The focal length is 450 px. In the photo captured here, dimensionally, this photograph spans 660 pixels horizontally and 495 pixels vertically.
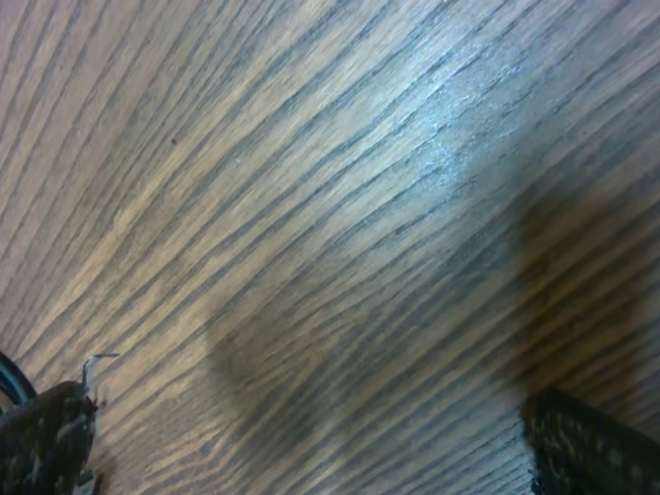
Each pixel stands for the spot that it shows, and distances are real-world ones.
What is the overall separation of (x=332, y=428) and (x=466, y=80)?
0.09m

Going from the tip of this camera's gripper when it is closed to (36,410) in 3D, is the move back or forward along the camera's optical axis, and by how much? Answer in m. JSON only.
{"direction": "back", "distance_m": 0.018}

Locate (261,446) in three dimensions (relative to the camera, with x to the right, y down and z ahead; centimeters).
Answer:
(-2.0, 6.0, 13.3)

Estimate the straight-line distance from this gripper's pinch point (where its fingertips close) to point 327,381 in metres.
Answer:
0.03

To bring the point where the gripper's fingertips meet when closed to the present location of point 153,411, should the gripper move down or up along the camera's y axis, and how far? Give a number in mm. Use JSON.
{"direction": "down", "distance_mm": 21}

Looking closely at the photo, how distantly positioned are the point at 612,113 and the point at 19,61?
0.17 m

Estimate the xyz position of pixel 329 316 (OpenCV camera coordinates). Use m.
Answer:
(0.000, 0.018, 0.118)

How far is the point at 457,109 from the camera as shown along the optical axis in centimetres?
9.8

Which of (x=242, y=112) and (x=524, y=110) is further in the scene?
(x=242, y=112)

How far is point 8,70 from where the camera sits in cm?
14.8

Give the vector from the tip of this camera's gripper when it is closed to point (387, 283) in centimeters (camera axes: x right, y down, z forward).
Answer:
(1.7, -2.5, 1.6)

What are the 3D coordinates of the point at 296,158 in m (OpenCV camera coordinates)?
(-0.009, -0.023, 0.114)

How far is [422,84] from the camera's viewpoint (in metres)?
0.10

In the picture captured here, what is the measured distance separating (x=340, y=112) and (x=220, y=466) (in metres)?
0.11

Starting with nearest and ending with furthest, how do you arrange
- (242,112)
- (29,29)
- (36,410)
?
(36,410)
(242,112)
(29,29)

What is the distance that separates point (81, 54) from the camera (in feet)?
0.44

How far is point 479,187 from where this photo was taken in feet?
0.33

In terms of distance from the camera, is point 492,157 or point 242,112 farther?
point 242,112

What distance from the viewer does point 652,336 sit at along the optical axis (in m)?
0.09

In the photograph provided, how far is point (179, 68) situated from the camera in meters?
0.12

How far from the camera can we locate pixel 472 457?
0.11 m

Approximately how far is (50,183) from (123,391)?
2.97 inches

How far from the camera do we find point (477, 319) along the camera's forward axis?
0.10m

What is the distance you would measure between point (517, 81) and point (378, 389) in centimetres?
7.9

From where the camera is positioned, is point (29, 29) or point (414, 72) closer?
point (414, 72)

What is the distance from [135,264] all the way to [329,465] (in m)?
0.09

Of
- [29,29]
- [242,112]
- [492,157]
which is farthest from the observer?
[29,29]
